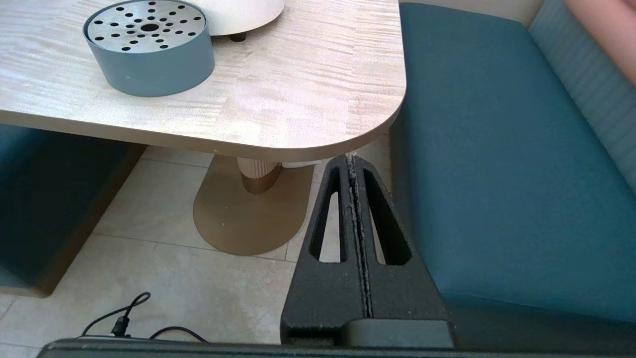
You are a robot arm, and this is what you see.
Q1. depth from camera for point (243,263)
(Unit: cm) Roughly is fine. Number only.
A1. 96

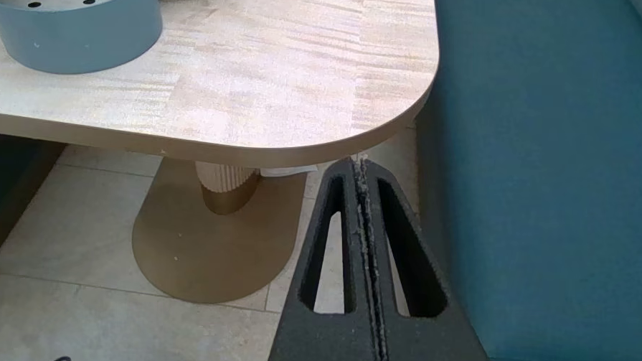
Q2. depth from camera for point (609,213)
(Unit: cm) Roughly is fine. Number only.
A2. 69

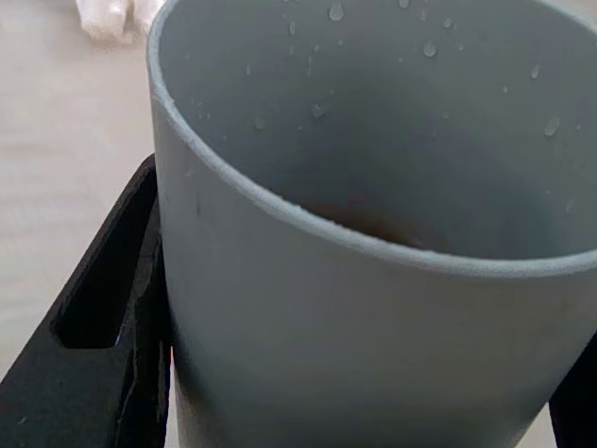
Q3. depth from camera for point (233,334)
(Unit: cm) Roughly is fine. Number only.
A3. 7

